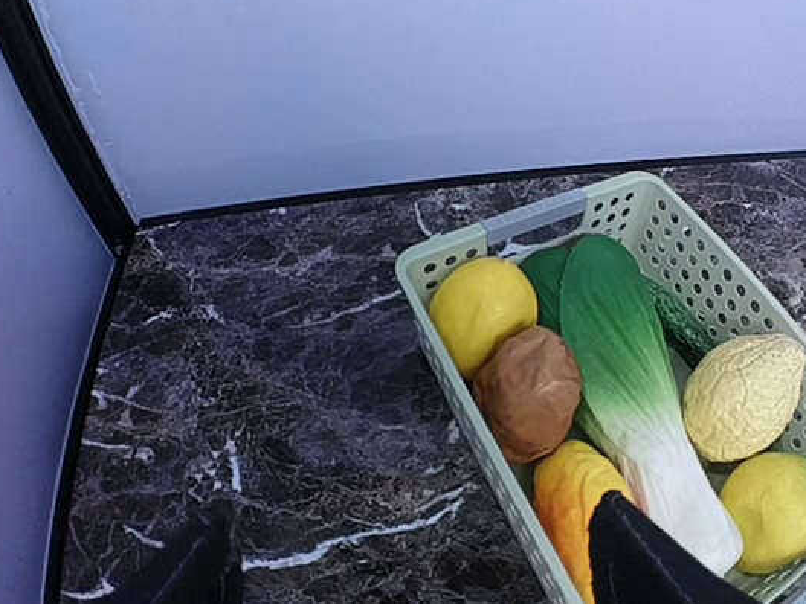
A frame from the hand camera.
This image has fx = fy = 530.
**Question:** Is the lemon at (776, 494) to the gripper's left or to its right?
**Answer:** right

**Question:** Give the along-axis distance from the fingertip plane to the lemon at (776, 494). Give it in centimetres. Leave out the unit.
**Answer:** 7.7

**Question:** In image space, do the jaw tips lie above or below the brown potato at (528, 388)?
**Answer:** below

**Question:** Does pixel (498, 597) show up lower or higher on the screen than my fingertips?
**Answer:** lower

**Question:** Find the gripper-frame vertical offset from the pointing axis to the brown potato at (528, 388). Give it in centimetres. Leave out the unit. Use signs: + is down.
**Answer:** +8.4

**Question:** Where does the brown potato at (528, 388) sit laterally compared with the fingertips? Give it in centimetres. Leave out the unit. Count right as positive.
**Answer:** +6.1

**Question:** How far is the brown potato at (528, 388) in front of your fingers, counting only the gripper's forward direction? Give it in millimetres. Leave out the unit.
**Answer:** 146

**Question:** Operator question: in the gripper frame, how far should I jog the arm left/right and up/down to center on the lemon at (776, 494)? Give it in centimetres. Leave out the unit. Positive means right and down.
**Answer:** +19.5, +11.9

